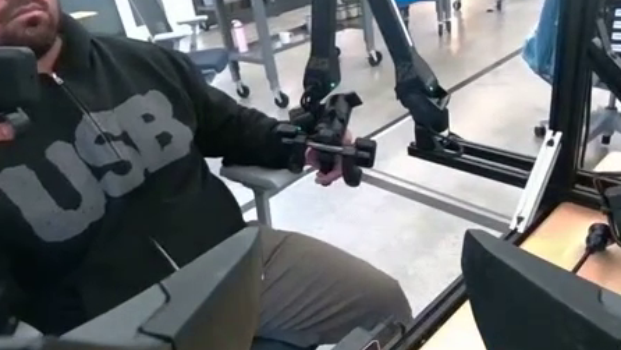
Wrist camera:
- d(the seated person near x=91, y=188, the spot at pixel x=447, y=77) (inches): 129.2
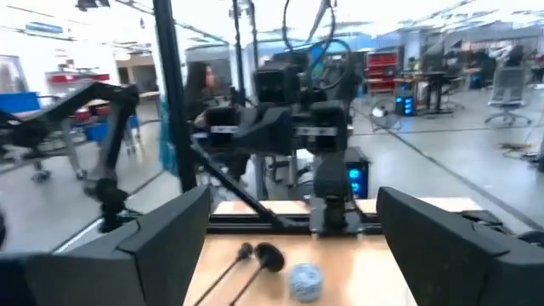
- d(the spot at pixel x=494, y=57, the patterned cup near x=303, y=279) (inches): 232.7
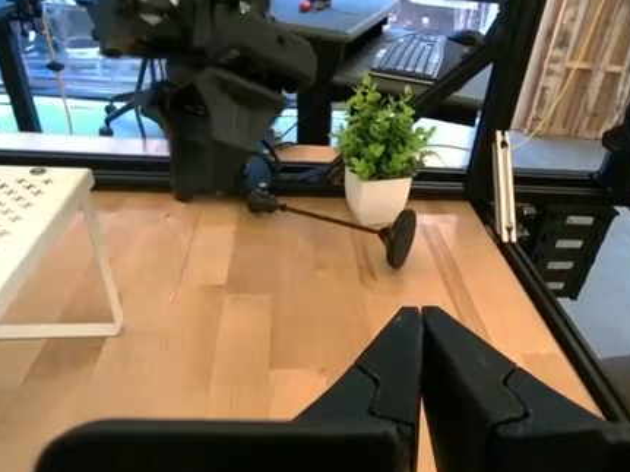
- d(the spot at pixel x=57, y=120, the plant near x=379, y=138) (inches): 105.1
